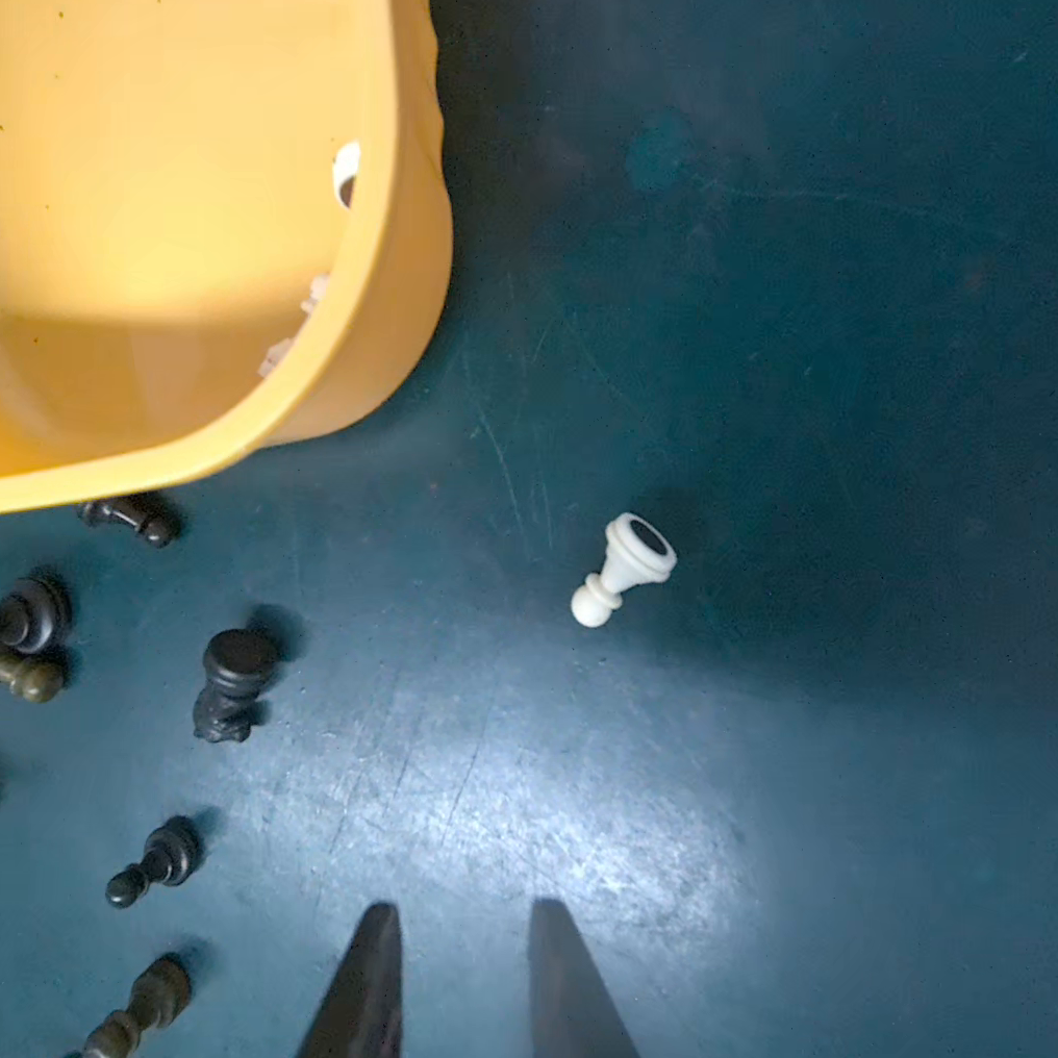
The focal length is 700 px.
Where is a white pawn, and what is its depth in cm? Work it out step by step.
Position in the image: (641, 559)
Edge pixels: (572, 597), (660, 535)
Size in pixels = √((660 - 572)² + (597 - 535)²) = 108 px
Physical size ≈ 2.3 cm
Depth = focal length × physical size / size in pixels = 700 × 2.3 / 108 = 14.9 cm
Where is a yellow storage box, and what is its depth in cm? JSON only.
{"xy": [3, 226], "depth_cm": 19.7}
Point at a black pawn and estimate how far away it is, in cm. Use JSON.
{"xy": [170, 859], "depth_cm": 19.6}
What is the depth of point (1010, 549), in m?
0.139
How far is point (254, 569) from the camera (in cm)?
19.0
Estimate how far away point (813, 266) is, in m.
0.146
